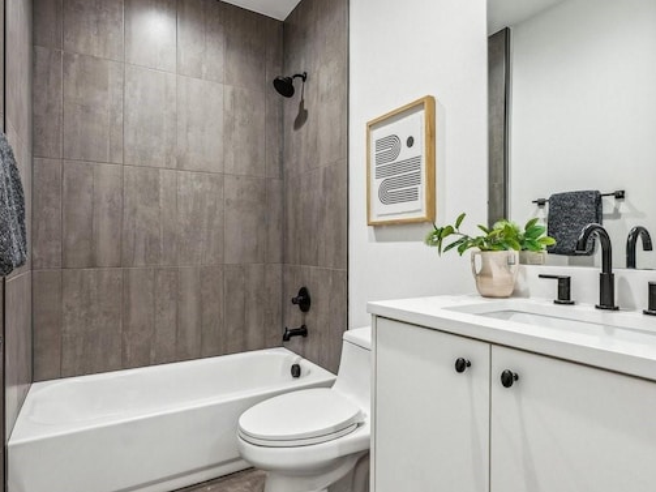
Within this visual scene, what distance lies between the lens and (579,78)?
3.99 ft

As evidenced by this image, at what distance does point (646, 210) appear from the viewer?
1053mm

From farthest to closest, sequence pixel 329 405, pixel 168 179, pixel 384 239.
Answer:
pixel 168 179, pixel 384 239, pixel 329 405

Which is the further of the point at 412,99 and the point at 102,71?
the point at 102,71

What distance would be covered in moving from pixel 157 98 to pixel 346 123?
1.12m

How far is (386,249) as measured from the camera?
1.85 meters

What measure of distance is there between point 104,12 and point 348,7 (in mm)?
1328

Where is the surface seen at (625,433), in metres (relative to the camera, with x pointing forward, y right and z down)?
(0.62, 0.45, 0.29)

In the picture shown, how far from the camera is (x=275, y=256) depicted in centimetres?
269

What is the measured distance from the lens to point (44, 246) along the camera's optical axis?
197 centimetres

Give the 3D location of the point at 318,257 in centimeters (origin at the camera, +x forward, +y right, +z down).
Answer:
(233, -6, 7)

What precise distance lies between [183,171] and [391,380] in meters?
1.85

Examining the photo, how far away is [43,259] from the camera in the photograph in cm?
197

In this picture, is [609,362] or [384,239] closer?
[609,362]

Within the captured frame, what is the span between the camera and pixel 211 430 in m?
1.77

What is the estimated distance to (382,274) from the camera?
1866 millimetres

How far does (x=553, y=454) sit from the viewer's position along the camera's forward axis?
0.71m

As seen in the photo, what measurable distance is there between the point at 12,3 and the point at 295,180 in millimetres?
1560

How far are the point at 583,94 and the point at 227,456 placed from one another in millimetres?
1971

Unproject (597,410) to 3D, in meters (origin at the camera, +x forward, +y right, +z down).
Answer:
(0.65, 0.43, 0.26)

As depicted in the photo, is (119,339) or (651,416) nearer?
(651,416)

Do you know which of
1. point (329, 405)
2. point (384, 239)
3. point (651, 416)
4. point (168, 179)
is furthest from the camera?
point (168, 179)

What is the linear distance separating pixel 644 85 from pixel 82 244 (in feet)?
7.83
